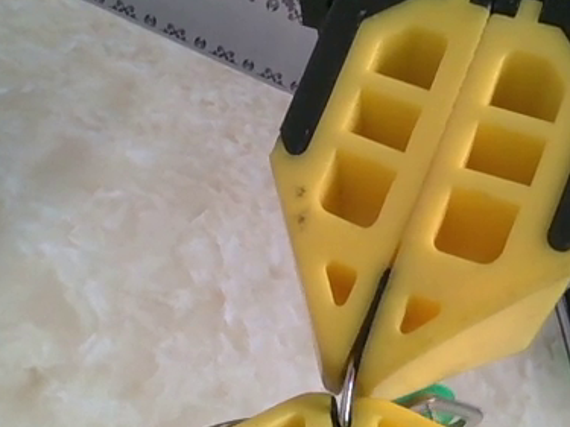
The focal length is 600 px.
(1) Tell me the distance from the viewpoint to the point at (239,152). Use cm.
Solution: 50.6 centimetres
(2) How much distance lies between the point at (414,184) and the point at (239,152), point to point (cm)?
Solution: 42.0 centimetres
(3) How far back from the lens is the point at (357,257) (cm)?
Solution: 9.2 centimetres
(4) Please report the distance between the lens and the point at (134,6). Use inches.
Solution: 26.7 inches
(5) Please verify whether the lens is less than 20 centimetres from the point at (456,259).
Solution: yes
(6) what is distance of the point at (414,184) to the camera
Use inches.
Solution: 3.6 inches
